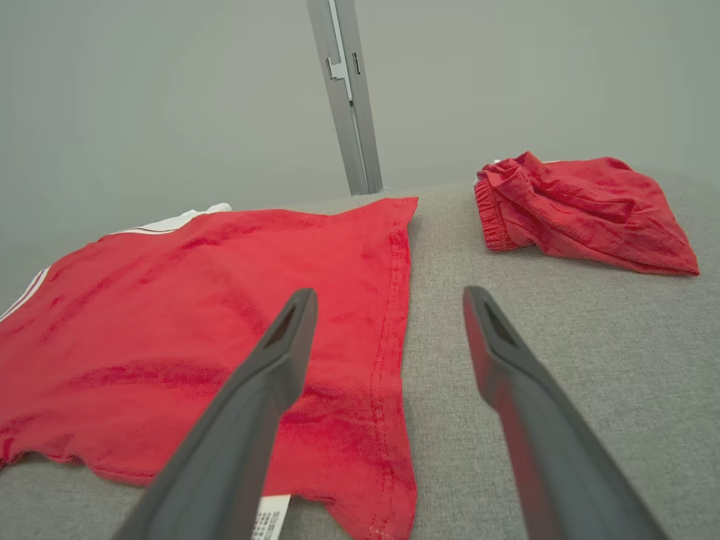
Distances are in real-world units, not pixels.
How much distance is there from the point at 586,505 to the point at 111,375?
28.4cm

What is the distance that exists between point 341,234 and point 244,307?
126mm

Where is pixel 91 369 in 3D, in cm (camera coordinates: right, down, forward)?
(-18.4, 6.8, 25.6)

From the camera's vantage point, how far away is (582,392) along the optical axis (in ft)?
0.64

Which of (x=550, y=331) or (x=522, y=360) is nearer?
(x=522, y=360)

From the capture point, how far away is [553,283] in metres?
0.26

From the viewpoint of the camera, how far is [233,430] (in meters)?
0.07

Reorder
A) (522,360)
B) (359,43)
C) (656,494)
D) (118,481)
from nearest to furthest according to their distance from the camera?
(522,360)
(656,494)
(118,481)
(359,43)

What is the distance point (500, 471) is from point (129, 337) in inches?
10.44

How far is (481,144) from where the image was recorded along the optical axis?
656mm

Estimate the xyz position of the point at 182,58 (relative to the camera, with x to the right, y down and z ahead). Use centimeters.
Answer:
(-29.9, -35.7, 62.2)

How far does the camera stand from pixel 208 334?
10.27 inches

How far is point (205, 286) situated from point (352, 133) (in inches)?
18.29

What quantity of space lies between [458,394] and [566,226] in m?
0.15

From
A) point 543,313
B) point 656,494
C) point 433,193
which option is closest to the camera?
point 656,494

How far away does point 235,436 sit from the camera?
0.07m

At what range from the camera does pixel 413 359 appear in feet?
0.75

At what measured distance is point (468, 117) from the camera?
629 millimetres

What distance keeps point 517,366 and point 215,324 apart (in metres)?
0.24

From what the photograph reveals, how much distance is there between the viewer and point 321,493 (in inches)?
6.79

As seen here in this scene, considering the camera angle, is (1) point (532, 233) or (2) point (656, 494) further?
(1) point (532, 233)

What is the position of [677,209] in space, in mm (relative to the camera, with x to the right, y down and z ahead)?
(302, -58, 329)

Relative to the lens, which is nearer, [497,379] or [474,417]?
[497,379]
